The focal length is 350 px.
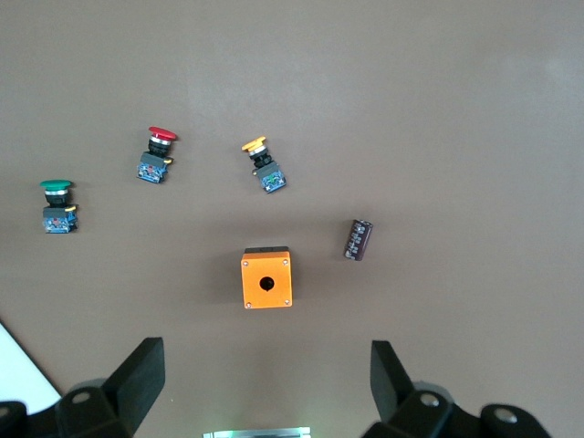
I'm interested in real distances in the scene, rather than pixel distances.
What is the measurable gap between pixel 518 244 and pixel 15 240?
827 millimetres

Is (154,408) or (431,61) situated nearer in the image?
(431,61)

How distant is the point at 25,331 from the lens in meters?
0.59

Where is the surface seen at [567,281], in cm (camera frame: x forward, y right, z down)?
(61.3, 47.9, 10.7)

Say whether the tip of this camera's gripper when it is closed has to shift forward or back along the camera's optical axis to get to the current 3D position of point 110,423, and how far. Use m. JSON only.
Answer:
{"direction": "back", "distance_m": 0.072}

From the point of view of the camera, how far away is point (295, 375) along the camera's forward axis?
62.9 centimetres

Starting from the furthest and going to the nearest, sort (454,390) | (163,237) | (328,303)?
(454,390) > (328,303) > (163,237)

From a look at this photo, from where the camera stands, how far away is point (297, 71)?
1.711ft

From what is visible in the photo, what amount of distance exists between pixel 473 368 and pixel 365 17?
623mm

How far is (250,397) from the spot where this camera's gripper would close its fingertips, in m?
0.54

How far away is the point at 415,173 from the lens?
562mm

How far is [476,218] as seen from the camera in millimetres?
582

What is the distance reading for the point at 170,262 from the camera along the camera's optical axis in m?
0.57

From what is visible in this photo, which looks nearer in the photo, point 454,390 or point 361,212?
point 361,212

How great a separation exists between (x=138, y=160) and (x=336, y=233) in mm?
330

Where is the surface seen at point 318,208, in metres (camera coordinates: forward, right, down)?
(0.567, 0.039, -0.019)

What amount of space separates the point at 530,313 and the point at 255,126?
578mm

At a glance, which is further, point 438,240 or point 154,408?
point 154,408

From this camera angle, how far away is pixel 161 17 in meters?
0.50

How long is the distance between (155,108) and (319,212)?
0.29 metres

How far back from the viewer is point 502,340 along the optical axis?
63.2 cm

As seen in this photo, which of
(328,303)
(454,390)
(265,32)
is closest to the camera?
(265,32)

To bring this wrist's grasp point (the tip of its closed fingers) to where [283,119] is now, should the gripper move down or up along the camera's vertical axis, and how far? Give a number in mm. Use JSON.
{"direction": "up", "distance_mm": 212}

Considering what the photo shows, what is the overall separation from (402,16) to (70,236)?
0.61 metres

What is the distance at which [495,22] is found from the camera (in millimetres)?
519

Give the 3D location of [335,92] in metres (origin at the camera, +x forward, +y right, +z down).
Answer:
(0.530, 0.062, -0.192)

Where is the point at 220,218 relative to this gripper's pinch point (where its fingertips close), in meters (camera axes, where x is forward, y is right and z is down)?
(0.400, -0.107, -0.063)
